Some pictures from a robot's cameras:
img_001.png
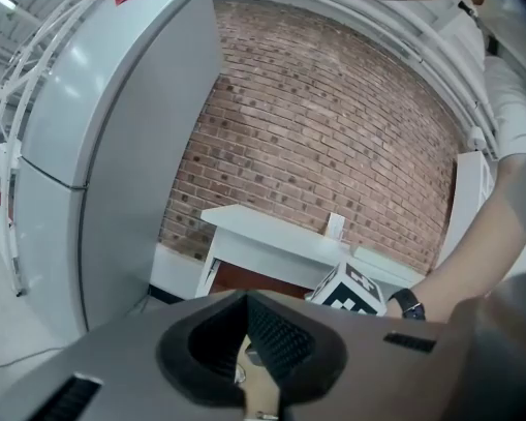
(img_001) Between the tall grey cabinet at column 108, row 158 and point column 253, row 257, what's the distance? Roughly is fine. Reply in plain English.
Straight-line distance, the tall grey cabinet at column 108, row 158 to point column 253, row 257: 46 cm.
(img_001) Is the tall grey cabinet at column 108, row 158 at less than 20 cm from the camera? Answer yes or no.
No.
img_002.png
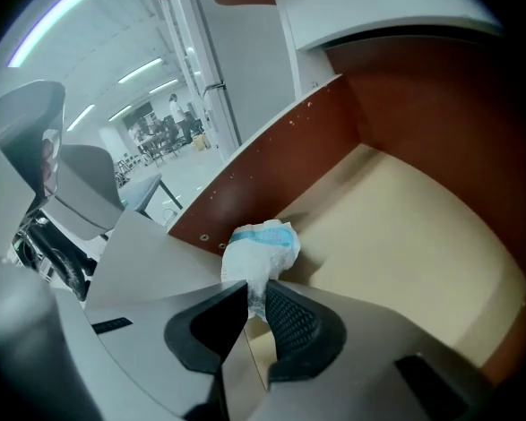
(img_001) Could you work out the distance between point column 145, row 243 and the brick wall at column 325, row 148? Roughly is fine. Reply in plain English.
The brick wall at column 325, row 148 lies at a distance from point column 145, row 243 of about 108 cm.
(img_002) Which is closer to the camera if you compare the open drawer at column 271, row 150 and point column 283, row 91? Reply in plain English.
Of point column 283, row 91 and the open drawer at column 271, row 150, the one nearer the lens is the open drawer at column 271, row 150.
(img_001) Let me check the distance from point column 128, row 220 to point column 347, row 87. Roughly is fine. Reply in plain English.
A string stretched from point column 128, row 220 to point column 347, row 87 would measure 142 cm.
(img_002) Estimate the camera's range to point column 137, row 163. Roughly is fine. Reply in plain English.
The picture puts point column 137, row 163 at a depth of 311 cm.
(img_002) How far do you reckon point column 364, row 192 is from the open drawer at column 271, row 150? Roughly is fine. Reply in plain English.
The segment joining point column 364, row 192 and the open drawer at column 271, row 150 has a length of 11 cm.
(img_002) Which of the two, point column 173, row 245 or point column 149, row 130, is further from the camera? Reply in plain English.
Out of point column 173, row 245 and point column 149, row 130, the one further from the camera is point column 149, row 130.
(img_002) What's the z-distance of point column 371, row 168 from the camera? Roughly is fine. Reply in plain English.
Point column 371, row 168 appears at a camera distance of 13 cm.
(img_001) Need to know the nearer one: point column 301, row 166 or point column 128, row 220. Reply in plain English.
The nearer to the camera, of point column 301, row 166 and point column 128, row 220, is point column 128, row 220.
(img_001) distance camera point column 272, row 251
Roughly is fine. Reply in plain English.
The z-distance from the camera to point column 272, row 251 is 30 cm.
